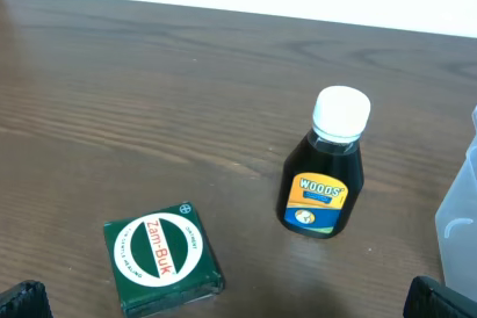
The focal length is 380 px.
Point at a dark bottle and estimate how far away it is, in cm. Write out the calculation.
Location: (323, 167)
Edge pixels: (294, 150), (362, 172)
Apparent size = √((362 − 294)² + (172 − 150)²) = 71 px
Actual size ≈ 4.6 cm
Depth = focal length × actual size ÷ apparent size = 380 × 4.6 ÷ 71 = 24.6 cm
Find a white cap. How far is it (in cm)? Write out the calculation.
Location: (344, 103)
Edge pixels: (332, 140), (349, 87)
Apparent size = √((349 − 332)² + (140 − 87)²) = 56 px
Actual size ≈ 3.3 cm
Depth = focal length × actual size ÷ apparent size = 380 × 3.3 ÷ 56 = 22.4 cm
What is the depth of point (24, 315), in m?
0.087
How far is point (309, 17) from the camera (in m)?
0.572
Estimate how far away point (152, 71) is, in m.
0.453
